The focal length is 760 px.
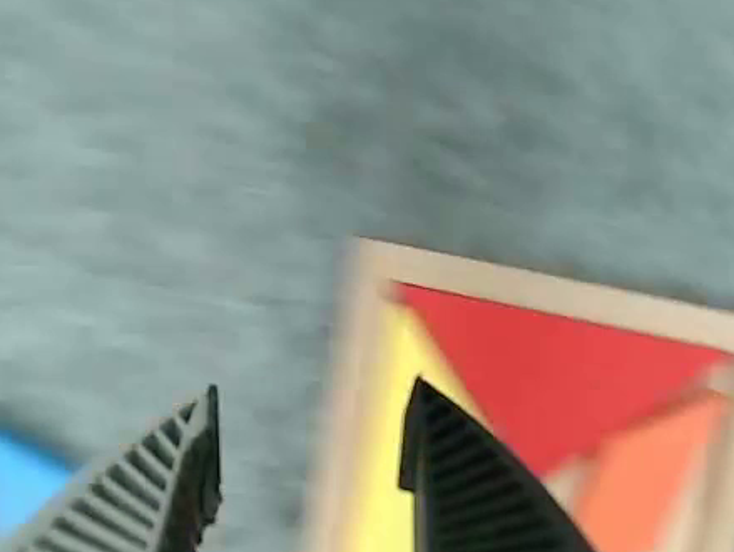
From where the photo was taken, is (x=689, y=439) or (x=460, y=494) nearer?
(x=460, y=494)

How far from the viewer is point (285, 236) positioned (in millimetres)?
191

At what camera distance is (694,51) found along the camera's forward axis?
0.177 meters

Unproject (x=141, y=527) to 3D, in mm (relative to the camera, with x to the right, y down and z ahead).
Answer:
(-27, 31, 90)

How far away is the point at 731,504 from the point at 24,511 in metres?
0.181

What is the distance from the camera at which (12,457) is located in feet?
0.598

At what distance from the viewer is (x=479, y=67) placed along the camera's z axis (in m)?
0.178

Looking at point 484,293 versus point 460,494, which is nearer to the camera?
point 460,494

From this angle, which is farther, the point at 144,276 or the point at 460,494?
the point at 144,276

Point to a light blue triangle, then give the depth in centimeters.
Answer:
(14, 469), 18.3 centimeters

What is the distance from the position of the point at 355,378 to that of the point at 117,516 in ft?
0.341

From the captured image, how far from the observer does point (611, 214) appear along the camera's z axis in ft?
0.606

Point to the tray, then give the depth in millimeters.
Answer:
[574,293], 185 millimeters

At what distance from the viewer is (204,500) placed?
4.36 inches

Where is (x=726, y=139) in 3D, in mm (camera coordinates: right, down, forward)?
(80, -30, 183)

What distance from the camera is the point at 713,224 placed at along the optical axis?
188 millimetres

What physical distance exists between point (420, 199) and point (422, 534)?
0.106 m

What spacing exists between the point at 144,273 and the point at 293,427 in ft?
0.182

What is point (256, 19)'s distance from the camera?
18.1 cm
